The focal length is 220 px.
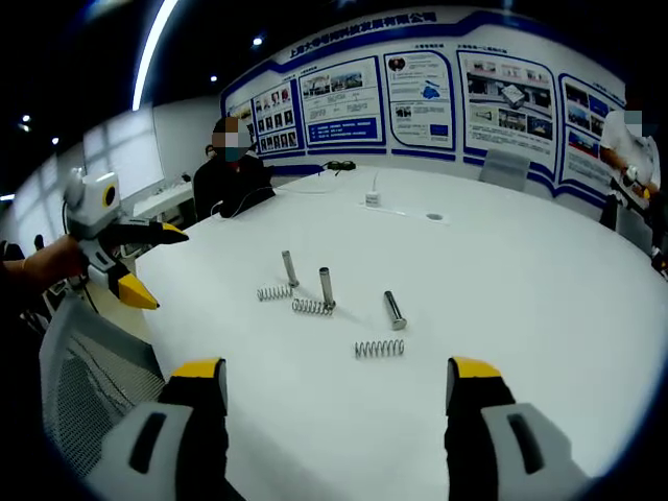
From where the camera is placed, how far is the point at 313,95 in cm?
226.6

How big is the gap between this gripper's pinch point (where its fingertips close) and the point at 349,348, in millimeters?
108

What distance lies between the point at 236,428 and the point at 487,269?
0.41 m

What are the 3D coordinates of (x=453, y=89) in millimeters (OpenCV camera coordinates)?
(1066, -1557, 1360)

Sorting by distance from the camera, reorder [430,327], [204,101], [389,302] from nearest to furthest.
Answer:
1. [430,327]
2. [389,302]
3. [204,101]

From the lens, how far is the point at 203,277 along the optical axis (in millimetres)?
373

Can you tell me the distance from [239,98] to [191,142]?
1.36 metres

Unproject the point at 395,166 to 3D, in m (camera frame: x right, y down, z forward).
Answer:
(0.635, -1.018, 2.236)

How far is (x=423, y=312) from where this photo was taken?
10.10 inches

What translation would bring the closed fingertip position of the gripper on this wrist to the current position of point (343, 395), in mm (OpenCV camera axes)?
(2, 68, 53)

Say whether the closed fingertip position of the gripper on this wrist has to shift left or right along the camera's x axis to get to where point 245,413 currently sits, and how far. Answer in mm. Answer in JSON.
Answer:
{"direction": "left", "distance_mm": 94}

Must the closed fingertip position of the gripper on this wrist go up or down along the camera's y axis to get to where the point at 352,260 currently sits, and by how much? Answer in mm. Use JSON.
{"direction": "up", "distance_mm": 58}

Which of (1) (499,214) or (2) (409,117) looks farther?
(2) (409,117)

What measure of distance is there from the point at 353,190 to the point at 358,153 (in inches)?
77.32

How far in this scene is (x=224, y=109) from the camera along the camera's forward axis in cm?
343.7

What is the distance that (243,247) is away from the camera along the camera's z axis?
0.46 m

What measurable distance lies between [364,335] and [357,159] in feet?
8.48

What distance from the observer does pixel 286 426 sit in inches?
5.97

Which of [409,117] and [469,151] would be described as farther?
[409,117]

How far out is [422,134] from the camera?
183.1 cm

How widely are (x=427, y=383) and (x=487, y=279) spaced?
8.23 inches

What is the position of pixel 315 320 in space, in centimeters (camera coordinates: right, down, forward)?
(-2.8, 7.9, 26.6)

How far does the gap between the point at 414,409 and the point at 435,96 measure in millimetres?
2319

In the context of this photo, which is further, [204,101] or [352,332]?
[204,101]

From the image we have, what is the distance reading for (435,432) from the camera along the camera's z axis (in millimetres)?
131

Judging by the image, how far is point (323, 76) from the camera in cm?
203.0

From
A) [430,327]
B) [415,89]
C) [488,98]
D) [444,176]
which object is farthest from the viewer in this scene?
[415,89]
